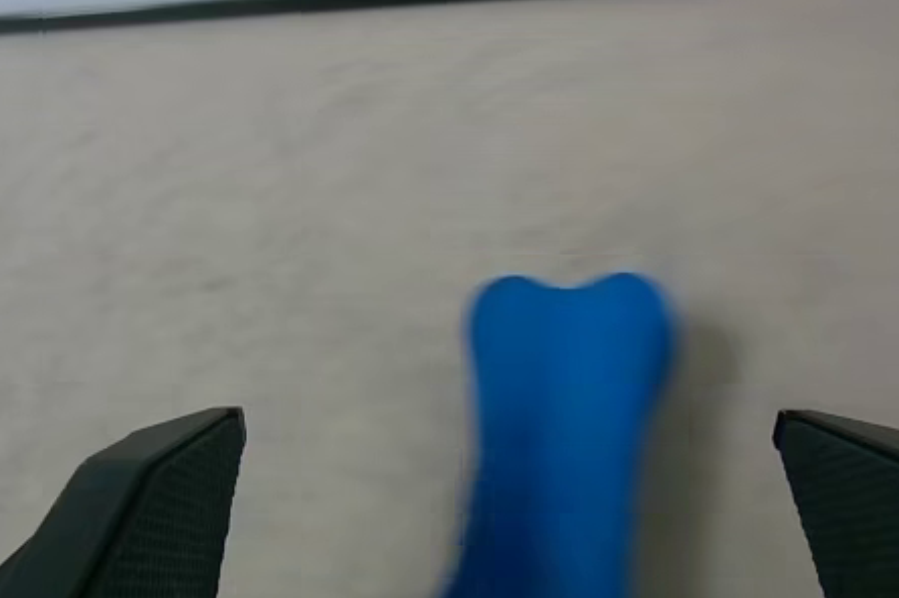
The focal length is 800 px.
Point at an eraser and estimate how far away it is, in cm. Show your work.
Pixel: (550, 493)
Edge pixels: (472, 485), (636, 508)
Span in pixels = √((636 − 472)² + (508 − 485)²) = 166 px
True span ≈ 2.9 cm
Distance from the camera = focal length × true span ÷ span in pixels = 800 × 2.9 ÷ 166 = 14.0 cm
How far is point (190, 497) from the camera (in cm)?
8.4
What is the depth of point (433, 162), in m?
0.199
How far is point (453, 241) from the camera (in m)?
0.191
